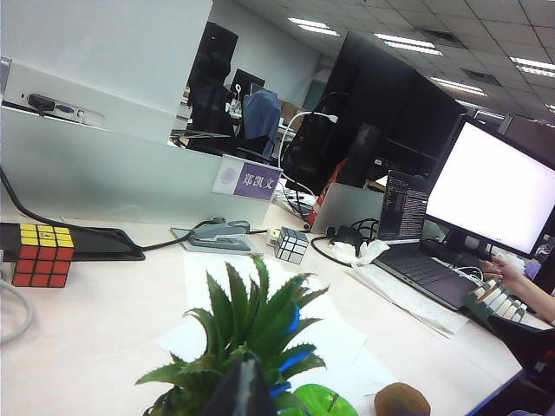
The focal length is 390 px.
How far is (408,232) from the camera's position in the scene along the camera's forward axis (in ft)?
4.131

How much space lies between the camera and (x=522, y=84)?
600.6cm

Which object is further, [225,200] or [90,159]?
[225,200]

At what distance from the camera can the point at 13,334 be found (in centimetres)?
39.4

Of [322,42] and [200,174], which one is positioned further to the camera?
[322,42]

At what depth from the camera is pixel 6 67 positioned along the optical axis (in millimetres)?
681

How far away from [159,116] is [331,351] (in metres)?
0.595

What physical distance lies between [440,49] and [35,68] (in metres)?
6.206

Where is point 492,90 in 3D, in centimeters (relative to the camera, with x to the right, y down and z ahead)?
(350.5, -199.9, 667.1)

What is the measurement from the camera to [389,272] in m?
1.039

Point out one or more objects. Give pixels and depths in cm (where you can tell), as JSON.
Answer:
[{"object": "apple", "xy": [316, 404]}, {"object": "laptop", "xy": [416, 235], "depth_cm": 130.8}]

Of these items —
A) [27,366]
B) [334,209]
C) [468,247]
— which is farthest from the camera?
[468,247]

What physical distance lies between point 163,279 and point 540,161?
4.356 feet

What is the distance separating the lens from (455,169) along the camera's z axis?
130.4 cm

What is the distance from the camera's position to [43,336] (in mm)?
415

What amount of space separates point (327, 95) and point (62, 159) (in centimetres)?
83.1

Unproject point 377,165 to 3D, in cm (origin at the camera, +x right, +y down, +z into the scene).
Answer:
(31.6, -14.7, 134.1)

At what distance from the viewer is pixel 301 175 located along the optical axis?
1.300m
